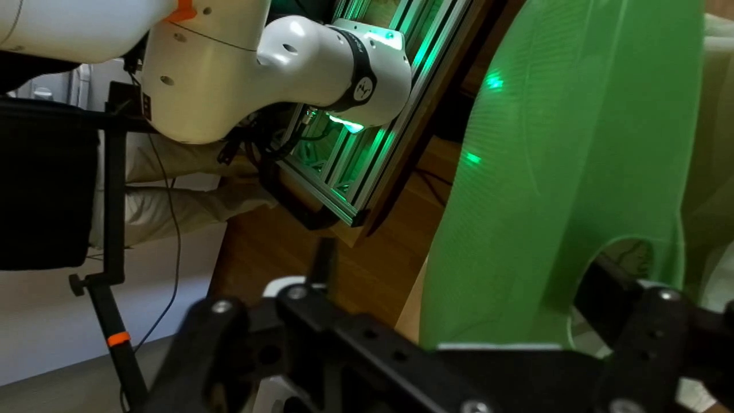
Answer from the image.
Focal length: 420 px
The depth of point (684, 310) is 10.9 centimetres.
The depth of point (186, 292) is 237.7 centimetres.
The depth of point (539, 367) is 9.0 centimetres.
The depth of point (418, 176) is 163.0 centimetres.
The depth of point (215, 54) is 44.6 centimetres.
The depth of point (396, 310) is 174.9 centimetres.
